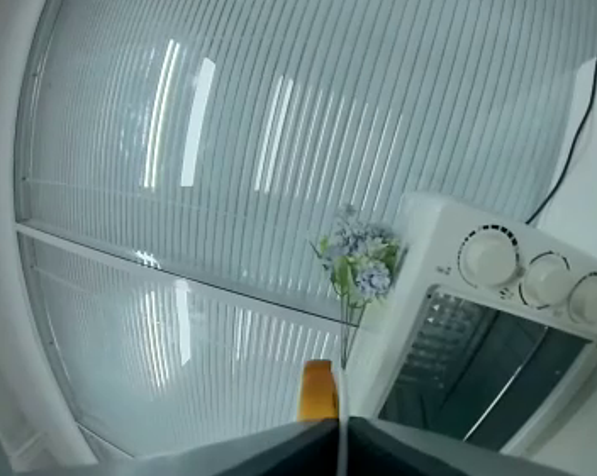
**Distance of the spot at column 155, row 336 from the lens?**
26.8 in.

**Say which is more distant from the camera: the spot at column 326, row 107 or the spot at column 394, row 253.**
The spot at column 326, row 107.

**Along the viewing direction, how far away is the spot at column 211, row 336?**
24.5 in.

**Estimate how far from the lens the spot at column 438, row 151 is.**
17.1 in.

